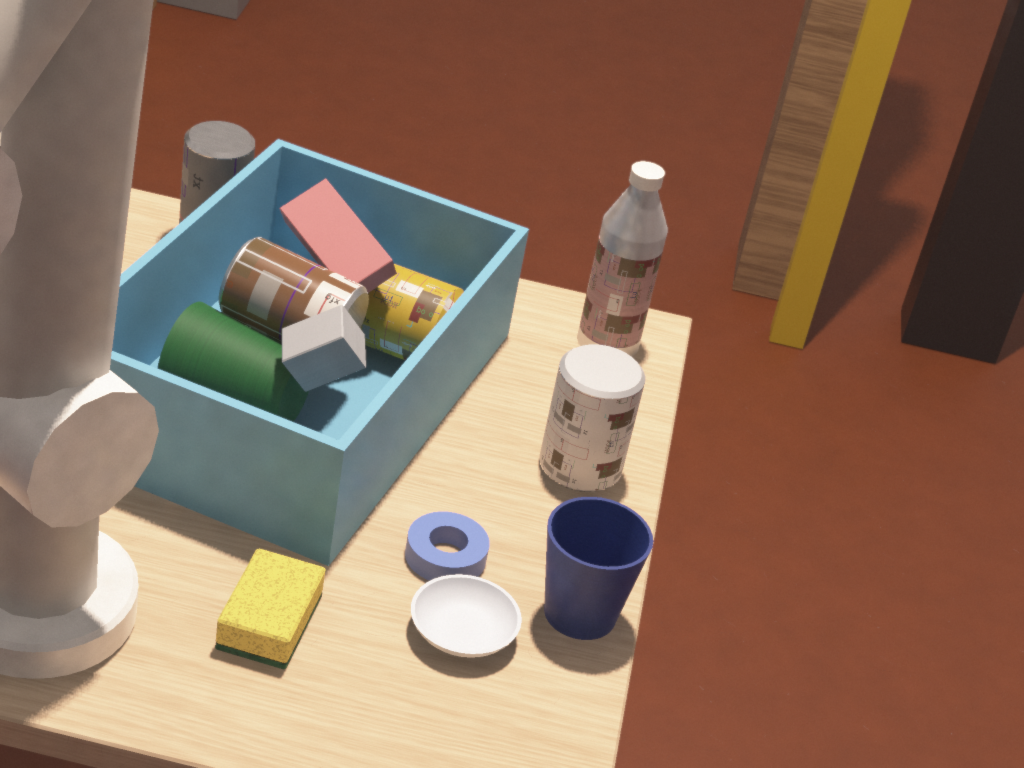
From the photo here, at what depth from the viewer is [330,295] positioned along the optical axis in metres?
1.570

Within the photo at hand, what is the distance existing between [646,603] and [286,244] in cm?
103.5

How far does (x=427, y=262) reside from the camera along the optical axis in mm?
1769

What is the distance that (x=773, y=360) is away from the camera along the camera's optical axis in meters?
3.197

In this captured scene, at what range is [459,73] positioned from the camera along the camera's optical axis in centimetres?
384.4

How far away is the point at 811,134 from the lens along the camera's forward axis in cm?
314.8

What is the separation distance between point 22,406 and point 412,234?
0.595 metres

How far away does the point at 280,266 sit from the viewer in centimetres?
158.0

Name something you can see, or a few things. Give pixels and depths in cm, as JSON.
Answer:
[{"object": "bowl", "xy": [465, 615], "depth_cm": 146.8}, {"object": "sponge", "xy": [270, 609], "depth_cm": 140.1}]

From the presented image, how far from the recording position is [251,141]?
5.771 ft

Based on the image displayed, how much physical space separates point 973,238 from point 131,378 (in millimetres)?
2018

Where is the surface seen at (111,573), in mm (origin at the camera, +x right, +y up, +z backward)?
(-299, -142, -1399)

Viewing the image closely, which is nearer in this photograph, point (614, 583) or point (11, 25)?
point (11, 25)

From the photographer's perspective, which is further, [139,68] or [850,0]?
[850,0]

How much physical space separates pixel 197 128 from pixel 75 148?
24.99 inches

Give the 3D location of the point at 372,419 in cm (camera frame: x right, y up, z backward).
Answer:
(-10.9, -2.8, -146.3)

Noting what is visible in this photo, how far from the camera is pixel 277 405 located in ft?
5.096
